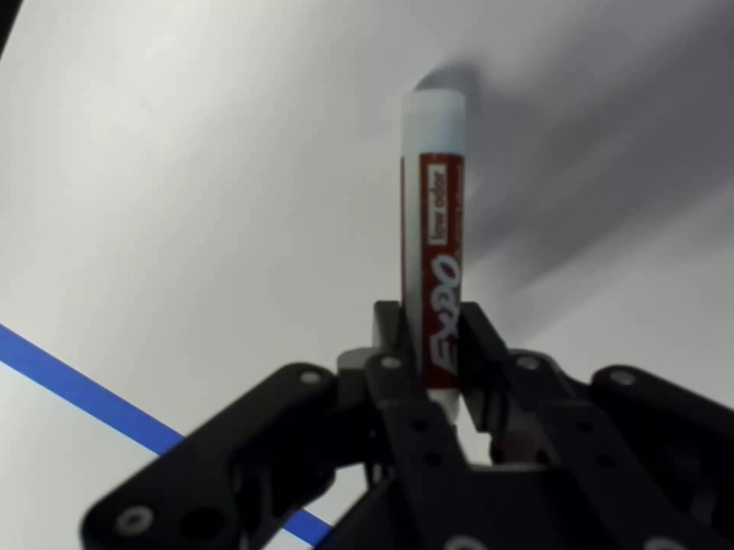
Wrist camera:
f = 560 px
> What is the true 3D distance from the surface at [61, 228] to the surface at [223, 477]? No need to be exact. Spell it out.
sixteen centimetres
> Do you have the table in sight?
yes
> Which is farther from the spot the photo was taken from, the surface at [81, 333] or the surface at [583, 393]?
the surface at [81, 333]
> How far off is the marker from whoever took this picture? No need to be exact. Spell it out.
fifteen centimetres
